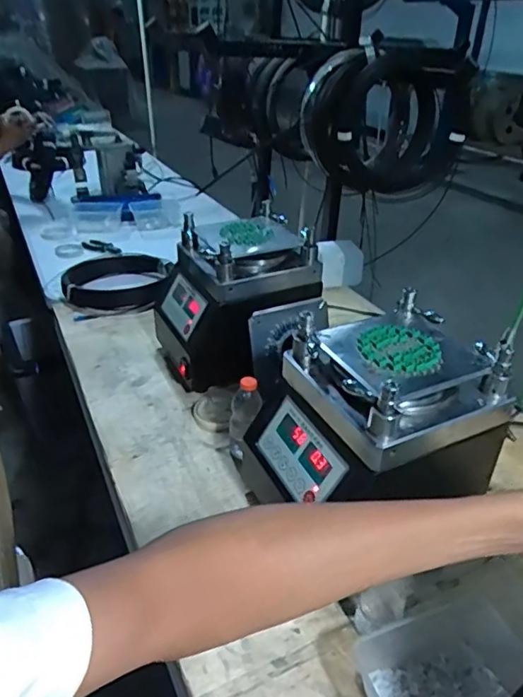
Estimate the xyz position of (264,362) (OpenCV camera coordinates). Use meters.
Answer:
(0.006, 0.028, 1.027)

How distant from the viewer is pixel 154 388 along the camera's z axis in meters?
1.07

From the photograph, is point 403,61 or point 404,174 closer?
point 403,61

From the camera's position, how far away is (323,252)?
1.38 meters

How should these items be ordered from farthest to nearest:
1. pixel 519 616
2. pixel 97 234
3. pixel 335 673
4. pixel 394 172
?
pixel 97 234, pixel 394 172, pixel 519 616, pixel 335 673

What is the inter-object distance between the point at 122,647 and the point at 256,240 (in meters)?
0.81

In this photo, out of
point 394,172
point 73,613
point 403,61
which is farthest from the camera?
point 394,172

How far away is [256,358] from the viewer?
1016mm

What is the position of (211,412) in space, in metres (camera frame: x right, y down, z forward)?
(-0.093, 0.120, 0.999)

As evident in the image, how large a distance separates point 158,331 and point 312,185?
78.8 centimetres

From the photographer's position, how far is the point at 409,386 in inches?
23.95

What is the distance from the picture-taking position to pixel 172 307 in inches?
43.18

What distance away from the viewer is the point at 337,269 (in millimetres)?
1409

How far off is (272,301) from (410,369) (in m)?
0.41

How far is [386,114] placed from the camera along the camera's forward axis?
4.318ft

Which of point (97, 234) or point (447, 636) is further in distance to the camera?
point (97, 234)

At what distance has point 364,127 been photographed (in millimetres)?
1300

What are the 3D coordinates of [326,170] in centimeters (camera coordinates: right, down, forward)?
(16.7, -45.9, 137.9)

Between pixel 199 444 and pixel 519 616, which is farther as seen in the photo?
pixel 199 444

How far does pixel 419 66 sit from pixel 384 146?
0.21 metres

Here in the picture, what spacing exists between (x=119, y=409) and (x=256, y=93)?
0.94 metres

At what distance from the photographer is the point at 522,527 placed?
0.37m

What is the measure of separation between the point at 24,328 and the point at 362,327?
1385 millimetres
